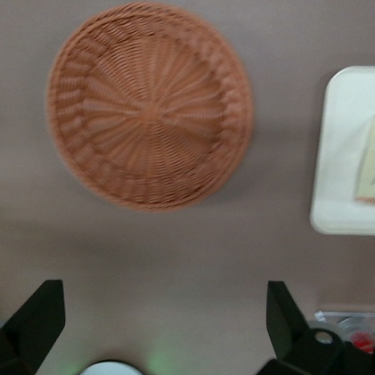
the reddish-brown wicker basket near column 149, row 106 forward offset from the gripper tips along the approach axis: 38 cm
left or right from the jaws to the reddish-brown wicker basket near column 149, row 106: Left
